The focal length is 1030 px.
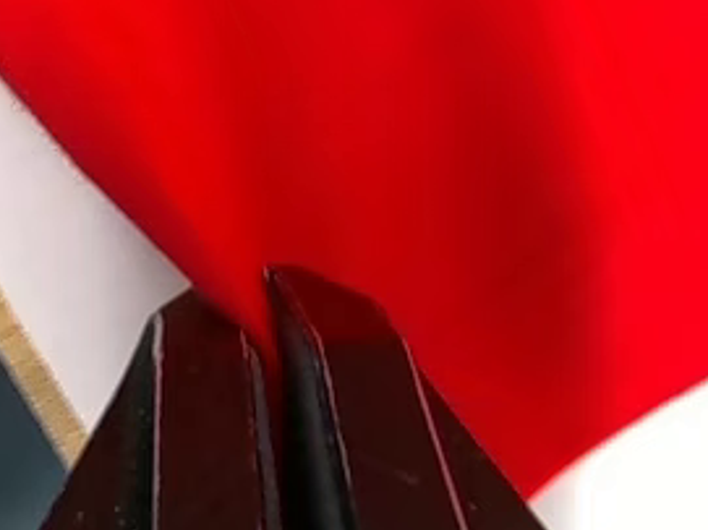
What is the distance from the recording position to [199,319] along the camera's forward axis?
0.08 metres

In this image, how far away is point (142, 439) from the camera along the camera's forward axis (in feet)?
0.22

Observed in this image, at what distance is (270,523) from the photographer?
6.4cm

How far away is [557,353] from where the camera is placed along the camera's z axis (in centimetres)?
11.3

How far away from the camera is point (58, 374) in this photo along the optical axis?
12.7 centimetres

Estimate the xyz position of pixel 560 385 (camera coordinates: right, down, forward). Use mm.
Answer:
(21, 12, 113)

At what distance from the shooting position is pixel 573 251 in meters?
0.11

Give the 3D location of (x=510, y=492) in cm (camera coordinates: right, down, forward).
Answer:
(1.0, 1.5, 7.0)

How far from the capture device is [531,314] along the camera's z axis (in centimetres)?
11.2

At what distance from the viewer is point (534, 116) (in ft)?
0.37

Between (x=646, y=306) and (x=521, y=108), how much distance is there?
2.5 cm

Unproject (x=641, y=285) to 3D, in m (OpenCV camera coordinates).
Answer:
(0.029, 0.002, 0.113)

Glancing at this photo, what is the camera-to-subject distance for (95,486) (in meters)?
0.07
